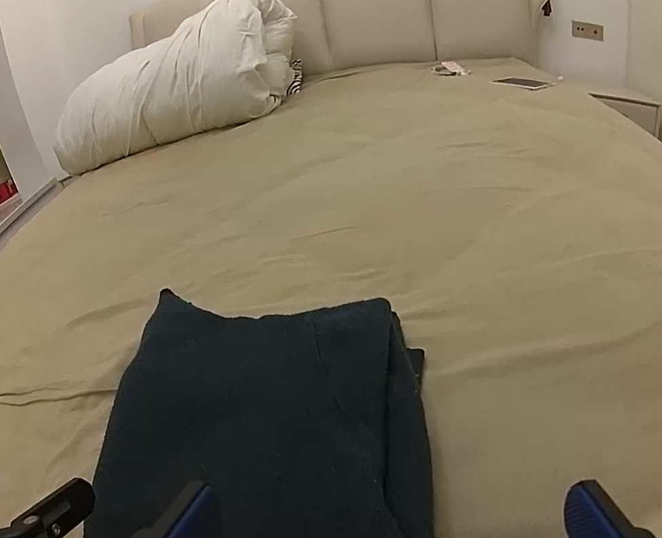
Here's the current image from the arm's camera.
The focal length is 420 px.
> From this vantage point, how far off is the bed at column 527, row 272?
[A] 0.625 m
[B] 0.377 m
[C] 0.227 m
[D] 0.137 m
B
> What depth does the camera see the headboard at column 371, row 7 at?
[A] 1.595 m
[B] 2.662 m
A
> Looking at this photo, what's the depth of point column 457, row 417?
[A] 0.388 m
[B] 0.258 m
B
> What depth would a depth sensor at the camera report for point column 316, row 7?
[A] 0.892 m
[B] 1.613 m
B
